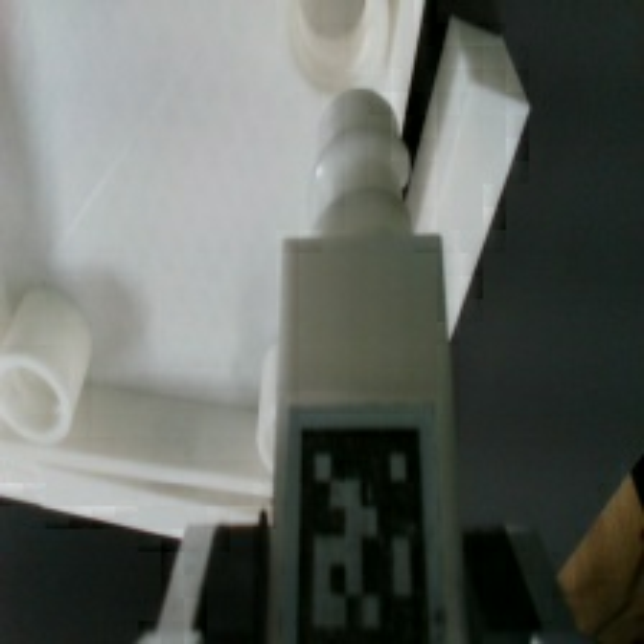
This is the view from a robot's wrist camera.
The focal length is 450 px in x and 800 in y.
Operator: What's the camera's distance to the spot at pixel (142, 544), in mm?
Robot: I'd estimate 280 mm.
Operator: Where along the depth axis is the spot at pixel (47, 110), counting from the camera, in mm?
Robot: 173 mm, roughly.
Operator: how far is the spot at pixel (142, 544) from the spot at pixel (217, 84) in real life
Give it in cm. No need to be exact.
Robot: Estimated: 18 cm.
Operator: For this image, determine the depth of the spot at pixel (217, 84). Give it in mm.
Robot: The camera is 169 mm from the spot at pixel (217, 84).
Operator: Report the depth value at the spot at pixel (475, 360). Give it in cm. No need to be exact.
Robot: Roughly 22 cm from the viewpoint.
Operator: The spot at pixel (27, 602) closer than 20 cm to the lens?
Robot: No.
